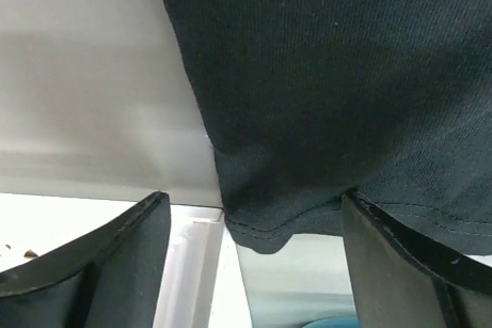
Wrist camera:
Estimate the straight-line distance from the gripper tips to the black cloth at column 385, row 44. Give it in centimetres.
Estimated at 7.7cm.
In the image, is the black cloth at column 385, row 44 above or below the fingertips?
The black cloth at column 385, row 44 appears above the fingertips in the image.
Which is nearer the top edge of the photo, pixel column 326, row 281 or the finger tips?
The finger tips are nearer the top of the photo than pixel column 326, row 281.
